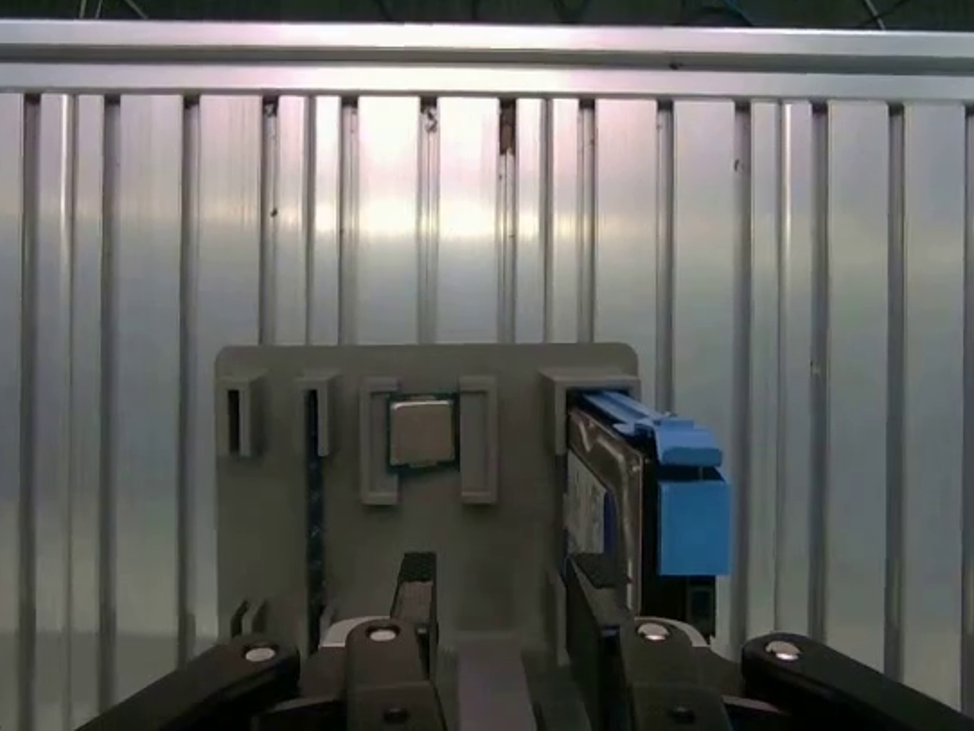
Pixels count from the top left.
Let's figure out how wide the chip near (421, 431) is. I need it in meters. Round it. 0.03
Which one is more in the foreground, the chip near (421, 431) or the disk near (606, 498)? disk
